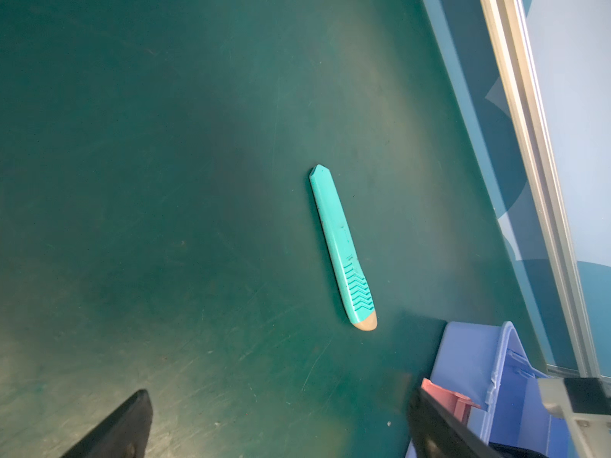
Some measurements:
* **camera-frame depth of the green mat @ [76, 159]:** 5.0 inches.
